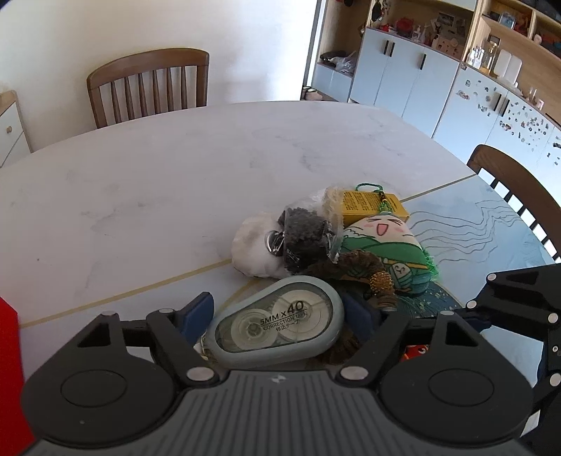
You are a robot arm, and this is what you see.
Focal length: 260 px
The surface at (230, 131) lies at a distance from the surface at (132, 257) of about 8.7 inches.
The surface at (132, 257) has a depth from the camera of 7.3 inches.
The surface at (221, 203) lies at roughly 9.4 inches from the camera.
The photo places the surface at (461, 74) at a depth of 51.4 inches.
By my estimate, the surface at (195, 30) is 29.6 inches from the camera.
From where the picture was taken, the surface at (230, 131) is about 13.1 inches away.
